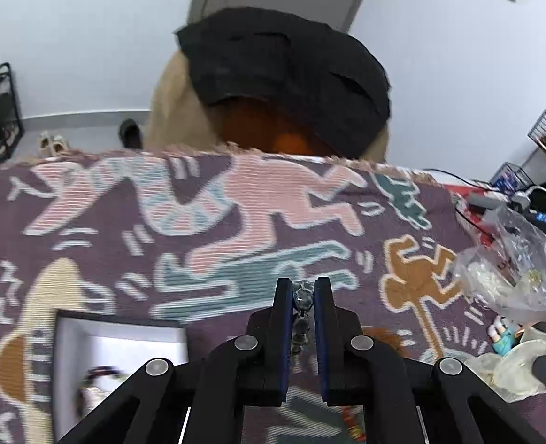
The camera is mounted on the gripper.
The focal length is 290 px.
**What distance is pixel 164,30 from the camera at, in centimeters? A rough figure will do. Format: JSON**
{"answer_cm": 115}

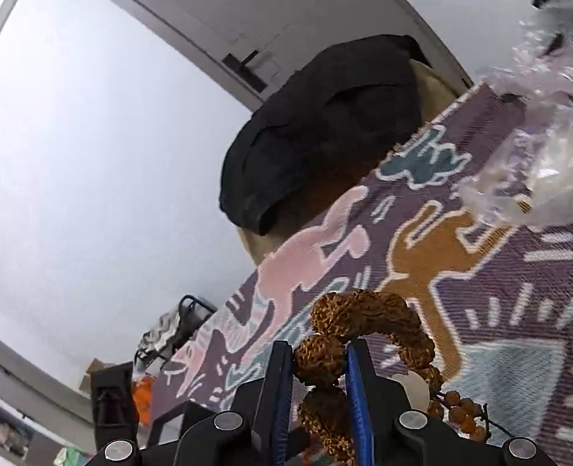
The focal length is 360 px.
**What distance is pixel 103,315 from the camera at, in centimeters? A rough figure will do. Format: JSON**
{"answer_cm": 216}

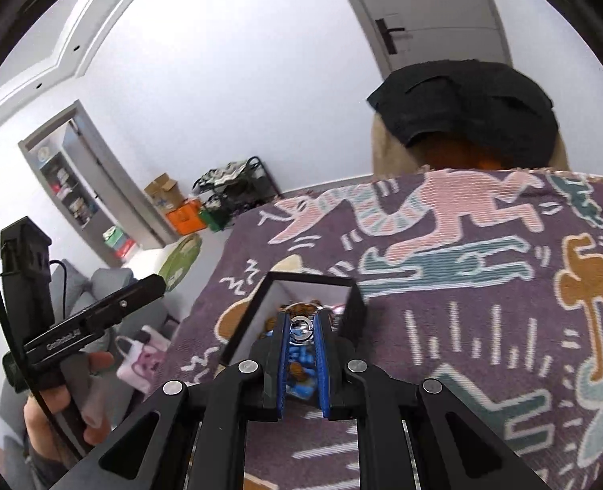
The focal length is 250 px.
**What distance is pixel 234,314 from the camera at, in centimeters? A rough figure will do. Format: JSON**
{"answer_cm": 33}

